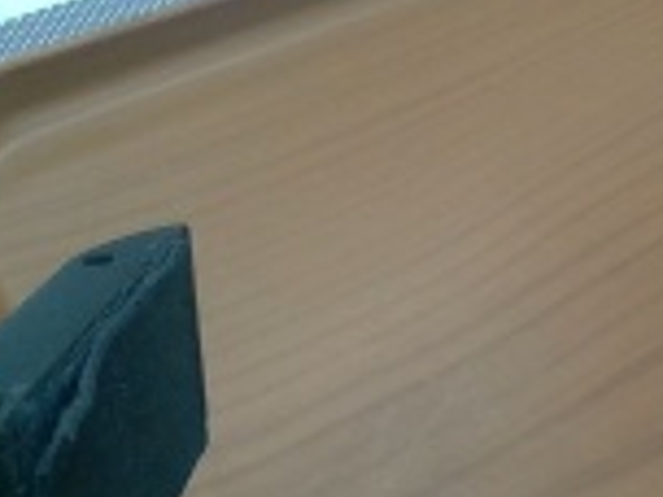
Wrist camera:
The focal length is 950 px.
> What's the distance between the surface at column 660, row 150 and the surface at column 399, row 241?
0.077 m
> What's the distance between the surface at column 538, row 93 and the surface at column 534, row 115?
0.009 m
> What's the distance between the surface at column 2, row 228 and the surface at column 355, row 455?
0.077 m
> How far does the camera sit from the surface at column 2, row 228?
0.182 m
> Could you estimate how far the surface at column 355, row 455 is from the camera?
0.165 m
